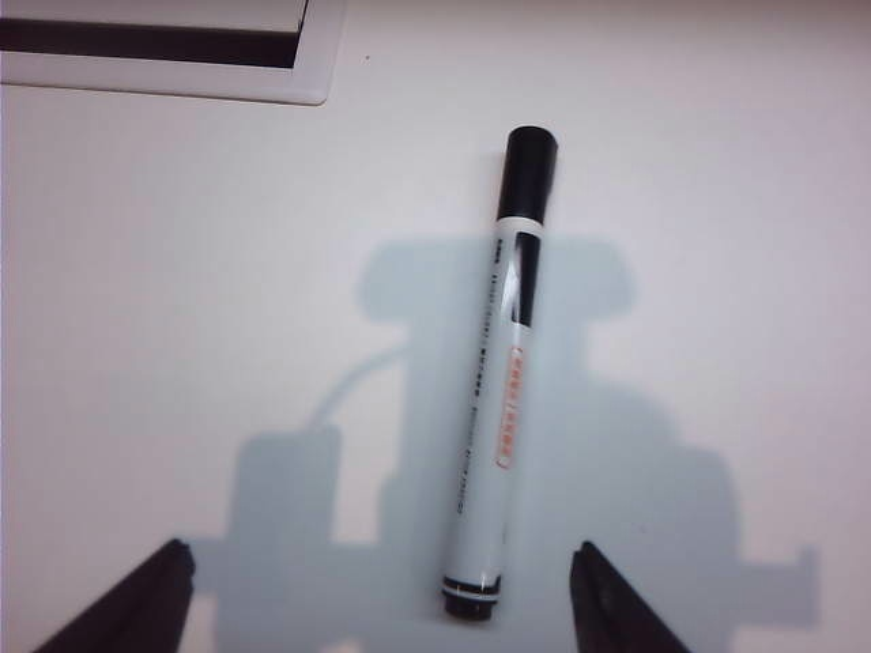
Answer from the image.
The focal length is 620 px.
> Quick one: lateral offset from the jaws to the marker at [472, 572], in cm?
right by 1.6
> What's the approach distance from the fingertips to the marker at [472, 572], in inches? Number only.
1.9
